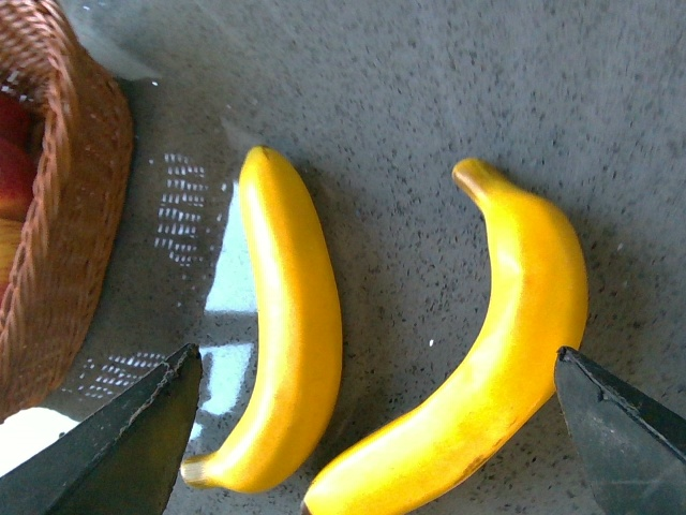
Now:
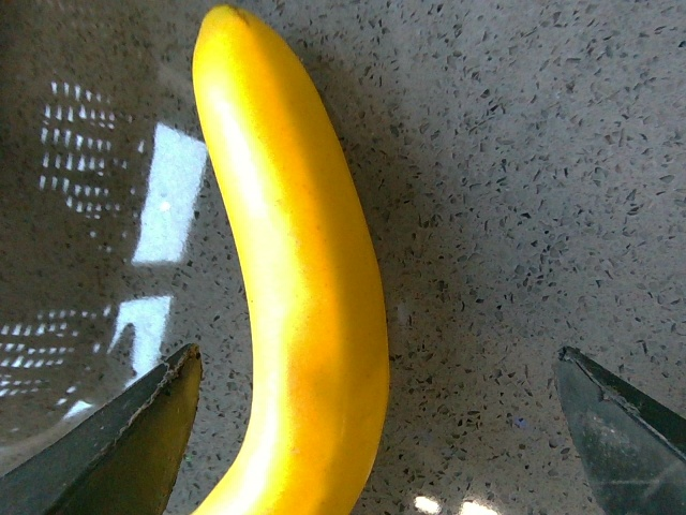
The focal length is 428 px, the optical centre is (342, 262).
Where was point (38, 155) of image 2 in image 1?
[156, 225]
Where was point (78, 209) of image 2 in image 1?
[176, 260]
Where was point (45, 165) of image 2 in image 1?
[159, 231]
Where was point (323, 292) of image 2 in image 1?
[300, 305]
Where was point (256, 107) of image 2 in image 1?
[271, 202]
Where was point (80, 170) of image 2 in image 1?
[180, 234]
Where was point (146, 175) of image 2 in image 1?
[221, 237]
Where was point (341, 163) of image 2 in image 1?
[321, 232]
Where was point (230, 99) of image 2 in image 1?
[258, 197]
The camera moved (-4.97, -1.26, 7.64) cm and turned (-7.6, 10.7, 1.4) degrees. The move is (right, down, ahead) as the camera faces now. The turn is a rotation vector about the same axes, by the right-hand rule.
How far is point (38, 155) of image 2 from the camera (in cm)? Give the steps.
Match in image 1: (156, 225)
Lens distortion: small
With the camera's turn undone = (156, 225) rotated by (7.6, -10.7, -1.4) degrees = (44, 166)
Parallax in y = 166 − 155 = 11 px
Pixels from centre = 166 − 262 = -96 px
Depth = (focal length × move down − pixels from centre × move ahead) / parallax = (428 × (-1.26) − (-96) × 7.64) / 11 = (-539.28 − (-733.44)) / 11 = 194.16 / 11 = 17.7 cm
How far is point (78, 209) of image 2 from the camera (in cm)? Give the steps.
Match in image 1: (176, 260)
Lens distortion: small
With the camera's turn undone = (176, 260) rotated by (7.6, -10.7, -1.4) degrees = (73, 205)
Parallax in x = 73 − 78 = -5 px, too small to triangulate
Depth ≈ 16.8 cm
